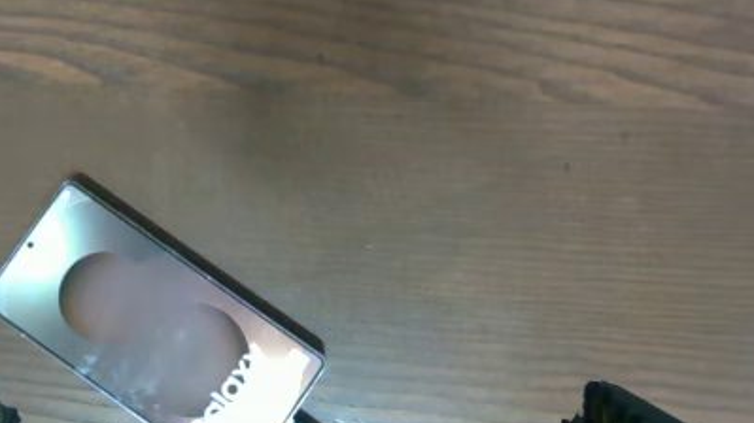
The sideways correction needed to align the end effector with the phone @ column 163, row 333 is 7.1 cm left.
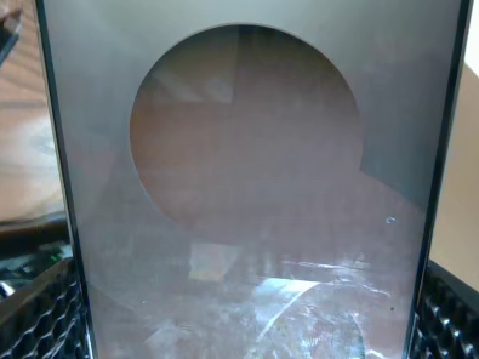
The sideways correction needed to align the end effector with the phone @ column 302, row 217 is 1.0 cm right.
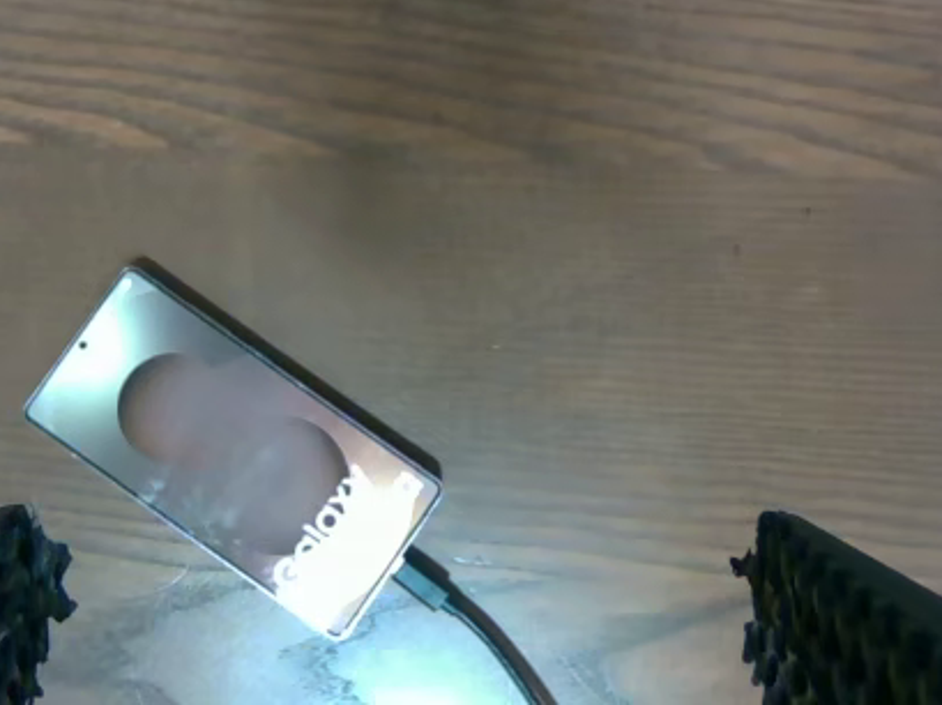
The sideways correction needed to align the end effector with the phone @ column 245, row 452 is 7.1 cm left.
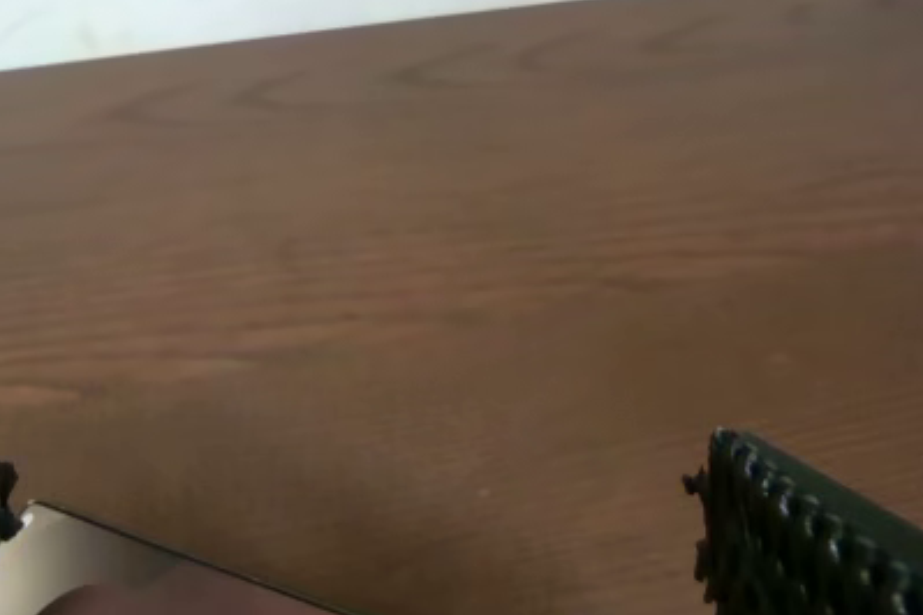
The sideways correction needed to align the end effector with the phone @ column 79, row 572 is 9.2 cm left.
